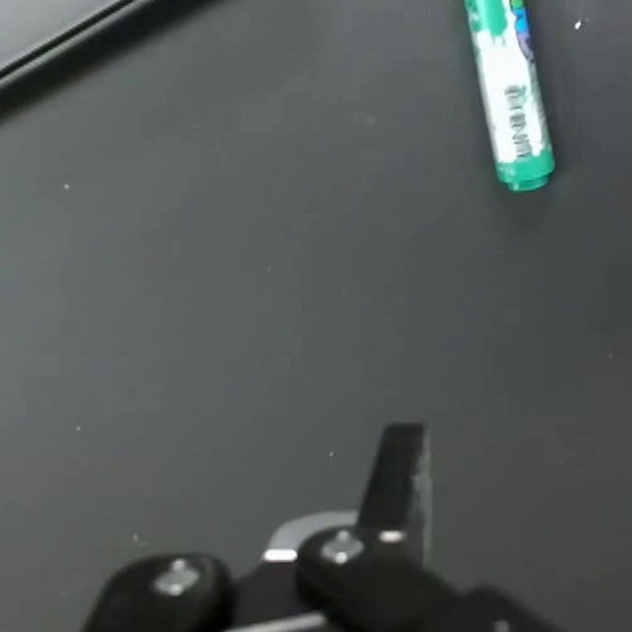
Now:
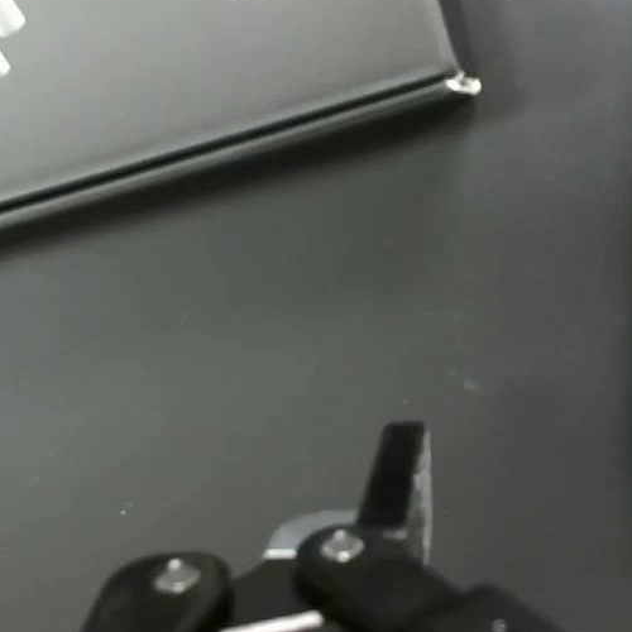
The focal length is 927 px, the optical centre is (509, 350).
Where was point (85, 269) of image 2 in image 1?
[114, 87]
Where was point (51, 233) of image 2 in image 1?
[87, 66]
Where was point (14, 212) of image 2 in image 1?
[58, 47]
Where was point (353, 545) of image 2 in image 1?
on the gripper
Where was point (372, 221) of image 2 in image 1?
[282, 19]
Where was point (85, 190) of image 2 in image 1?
[94, 24]
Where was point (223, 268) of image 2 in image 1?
[197, 69]
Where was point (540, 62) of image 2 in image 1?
out of view
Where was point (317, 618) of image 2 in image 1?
on the gripper
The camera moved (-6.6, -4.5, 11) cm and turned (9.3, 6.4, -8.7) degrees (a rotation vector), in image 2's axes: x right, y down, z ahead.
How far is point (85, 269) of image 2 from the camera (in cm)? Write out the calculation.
Match in image 1: (114, 87)
Lens distortion: small
Corrected for the turn = (114, 87) rotated by (-9.3, -6.4, 8.7) degrees = (38, 169)
Disparity in y = 169 - 269 = -100 px
Pixels from centre = 169 - 350 = -181 px
Depth = (focal length * move down - pixels from centre * move ahead) / disparity = (927 * (-4.5) - (-181) * 11) / (-100) = (-4171.5 - (-1991)) / (-100) = -2180.5 / (-100) = 21.8 cm
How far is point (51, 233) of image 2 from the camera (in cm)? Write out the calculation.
Match in image 1: (87, 66)
Lens distortion: small
Corrected for the turn = (87, 66) rotated by (-9.3, -6.4, 8.7) degrees = (15, 144)
Disparity in y = 144 - 233 = -89 px
Pixels from centre = 144 - 350 = -206 px
Depth = (focal length * move down - pixels from centre * move ahead) / disparity = (927 * (-4.5) - (-206) * 11) / (-89) = (-4171.5 - (-2266)) / (-89) = -1905.5 / (-89) = 21.4 cm
